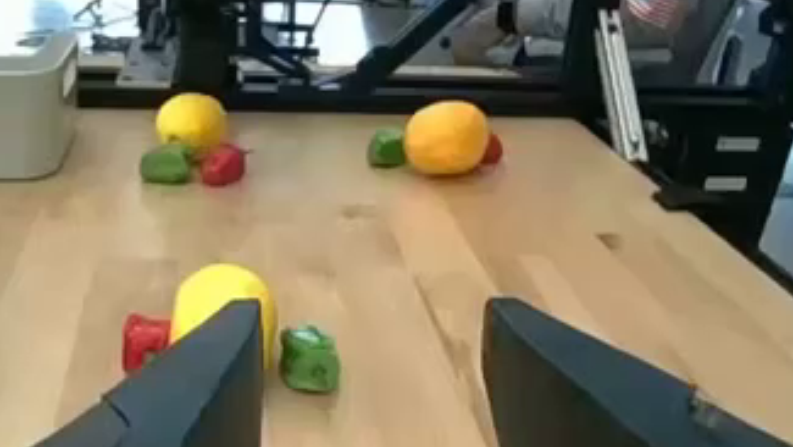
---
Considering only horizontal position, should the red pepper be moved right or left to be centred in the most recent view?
right

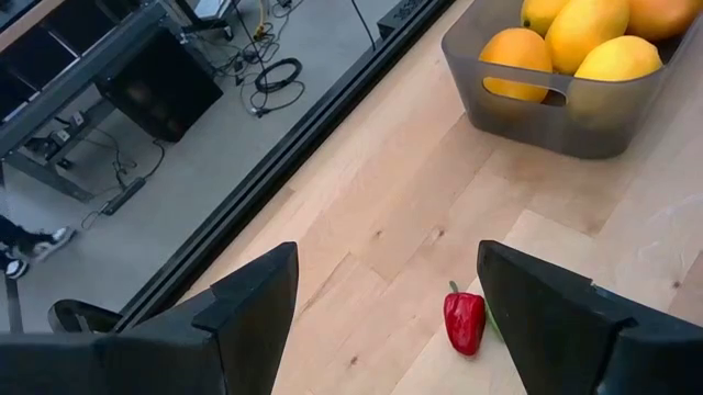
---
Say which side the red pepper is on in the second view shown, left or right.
right

